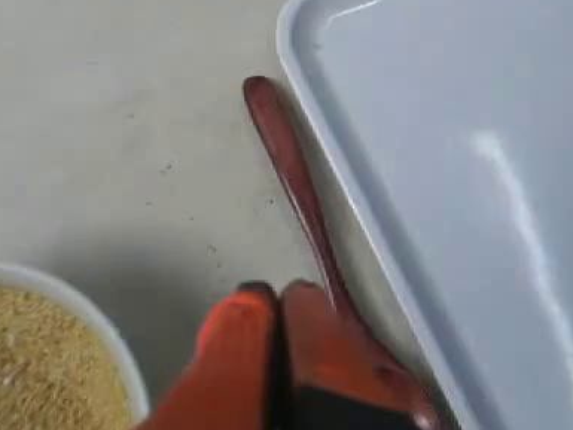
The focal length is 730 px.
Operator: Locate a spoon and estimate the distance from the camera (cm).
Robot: <290, 173>, 30 cm
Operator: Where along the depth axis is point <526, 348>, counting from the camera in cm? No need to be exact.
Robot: 30 cm.
